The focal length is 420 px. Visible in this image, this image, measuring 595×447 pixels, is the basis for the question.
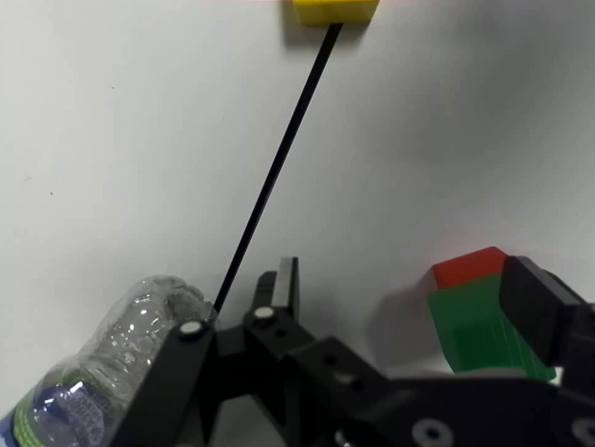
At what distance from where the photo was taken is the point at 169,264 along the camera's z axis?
326mm

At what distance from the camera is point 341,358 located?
9.3 centimetres

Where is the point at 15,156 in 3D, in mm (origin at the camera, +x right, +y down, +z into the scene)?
(-200, -47, 311)

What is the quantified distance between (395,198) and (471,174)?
0.189 feet

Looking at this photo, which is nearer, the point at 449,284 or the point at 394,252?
the point at 449,284

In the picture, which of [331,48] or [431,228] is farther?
[431,228]

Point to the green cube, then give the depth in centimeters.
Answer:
(472,323), 24.7 centimeters

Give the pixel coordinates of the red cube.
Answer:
(467, 266)

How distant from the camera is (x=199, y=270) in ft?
1.070

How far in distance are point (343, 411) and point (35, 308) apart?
33.7 centimetres

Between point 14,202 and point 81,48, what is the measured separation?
0.399 ft

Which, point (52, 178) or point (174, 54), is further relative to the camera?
point (52, 178)

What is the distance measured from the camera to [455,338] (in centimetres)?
25.0

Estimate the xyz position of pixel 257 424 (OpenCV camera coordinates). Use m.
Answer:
(-0.033, 0.168, 0.357)

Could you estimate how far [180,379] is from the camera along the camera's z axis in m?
0.094

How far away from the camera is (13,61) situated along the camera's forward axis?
29.6 centimetres

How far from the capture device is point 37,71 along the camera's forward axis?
0.297 m

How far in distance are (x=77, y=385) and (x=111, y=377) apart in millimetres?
29

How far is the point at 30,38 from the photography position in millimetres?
292
